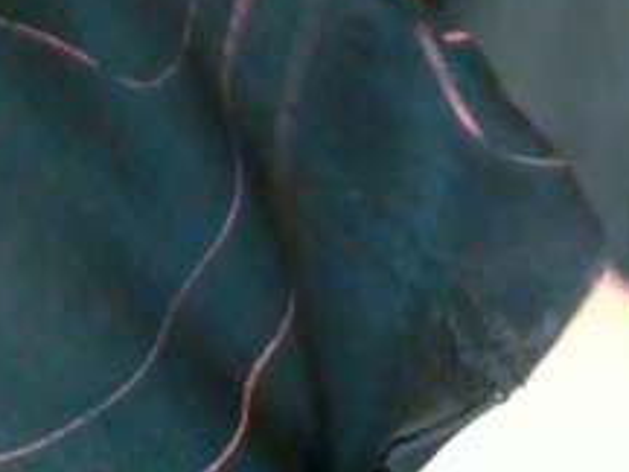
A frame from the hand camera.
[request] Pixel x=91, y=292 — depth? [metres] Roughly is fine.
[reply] approximately 0.25 metres
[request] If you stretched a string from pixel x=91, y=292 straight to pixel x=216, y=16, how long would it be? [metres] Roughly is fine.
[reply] approximately 0.08 metres
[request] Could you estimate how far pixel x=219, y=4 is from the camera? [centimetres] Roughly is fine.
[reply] approximately 26 centimetres
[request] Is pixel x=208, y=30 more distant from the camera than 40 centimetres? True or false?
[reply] false
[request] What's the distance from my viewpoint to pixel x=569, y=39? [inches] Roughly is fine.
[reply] approximately 11 inches
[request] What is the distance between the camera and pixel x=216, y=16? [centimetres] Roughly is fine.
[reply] approximately 26 centimetres
